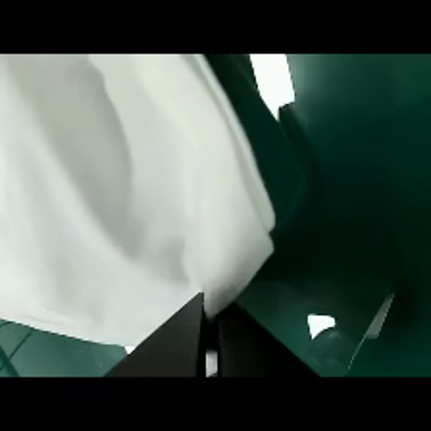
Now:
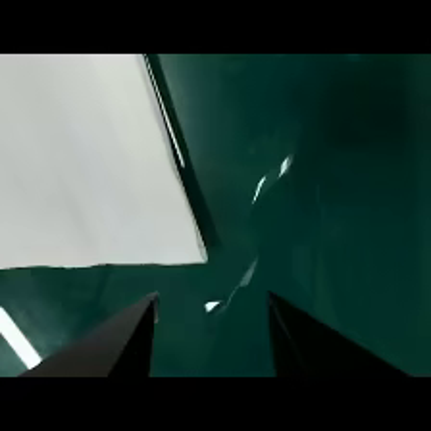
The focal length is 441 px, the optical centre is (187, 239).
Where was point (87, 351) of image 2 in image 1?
on the gripper
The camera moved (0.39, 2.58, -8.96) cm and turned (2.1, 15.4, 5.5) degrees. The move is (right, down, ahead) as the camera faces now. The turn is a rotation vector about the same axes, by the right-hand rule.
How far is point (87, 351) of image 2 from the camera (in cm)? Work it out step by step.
In image 1: it moves with the camera, so can't triangulate
Depth ≈ 11.5 cm
